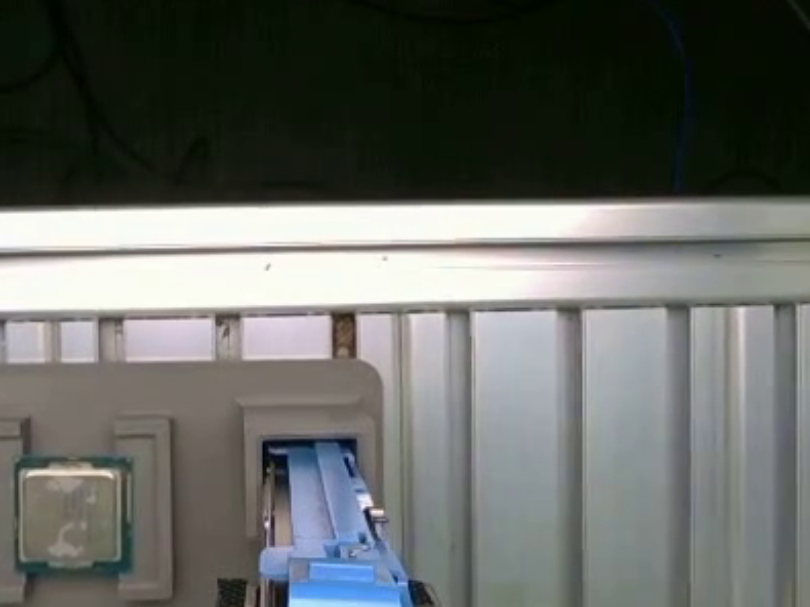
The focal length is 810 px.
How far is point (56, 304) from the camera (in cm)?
27.6
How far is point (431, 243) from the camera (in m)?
0.282
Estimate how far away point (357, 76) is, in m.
1.111
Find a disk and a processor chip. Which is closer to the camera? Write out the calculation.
Disk: pixel (325, 503), depth ≈ 18.0 cm
Processor chip: pixel (70, 515), depth ≈ 25.7 cm
Depths: 18.0 < 25.7
Answer: disk
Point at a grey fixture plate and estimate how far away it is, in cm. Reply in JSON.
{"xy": [46, 409], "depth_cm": 26.5}
